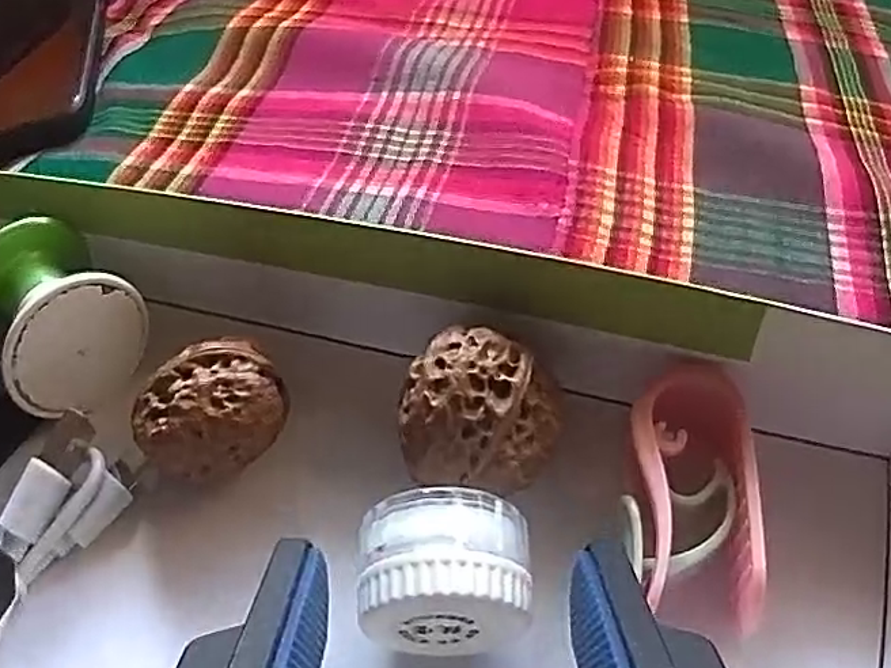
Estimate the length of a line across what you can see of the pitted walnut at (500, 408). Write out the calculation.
True span ≈ 2.8 cm
Endpoints: (400, 398), (562, 415)
Span in pixels = sqrt((562 - 400)^2 + (415 - 398)^2) = 163 px
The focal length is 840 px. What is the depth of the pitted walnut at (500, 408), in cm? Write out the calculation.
Depth = focal length * true span / span in pixels = 840 * 2.8 / 163 = 14.4 cm
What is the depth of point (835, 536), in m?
0.14
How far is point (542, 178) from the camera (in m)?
0.21
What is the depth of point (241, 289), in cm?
17.4
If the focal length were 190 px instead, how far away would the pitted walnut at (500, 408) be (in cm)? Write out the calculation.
Depth = focal length * true span / span in pixels = 190 * 2.8 / 163 = 3.3 cm
